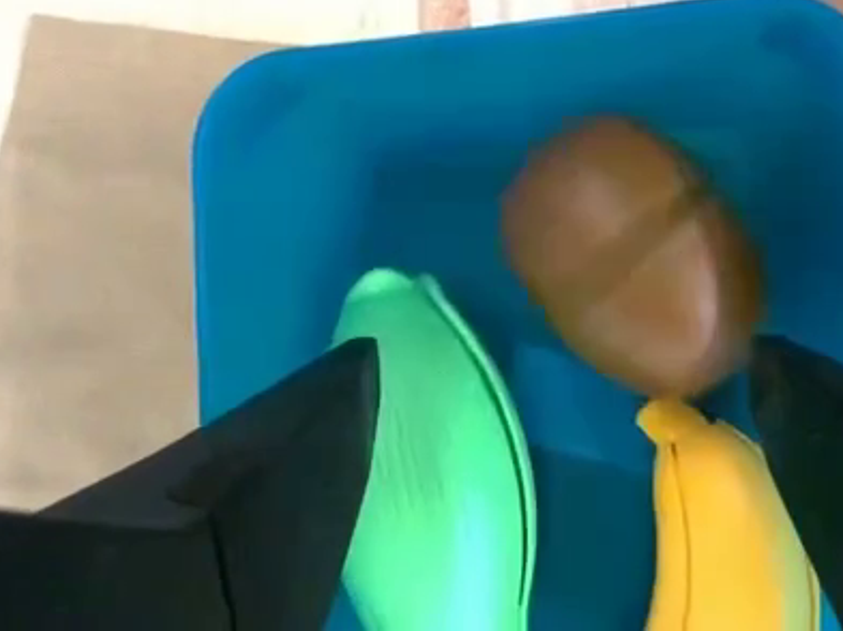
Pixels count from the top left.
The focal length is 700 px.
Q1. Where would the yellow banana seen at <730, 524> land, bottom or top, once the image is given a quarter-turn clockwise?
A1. Bottom.

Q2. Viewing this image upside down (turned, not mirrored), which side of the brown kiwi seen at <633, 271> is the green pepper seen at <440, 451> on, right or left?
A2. Right.

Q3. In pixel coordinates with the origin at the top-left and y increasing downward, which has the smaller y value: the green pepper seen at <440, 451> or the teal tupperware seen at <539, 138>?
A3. The teal tupperware.

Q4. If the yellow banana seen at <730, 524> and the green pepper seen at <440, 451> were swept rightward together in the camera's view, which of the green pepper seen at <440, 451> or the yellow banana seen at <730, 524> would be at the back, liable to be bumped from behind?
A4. The green pepper.

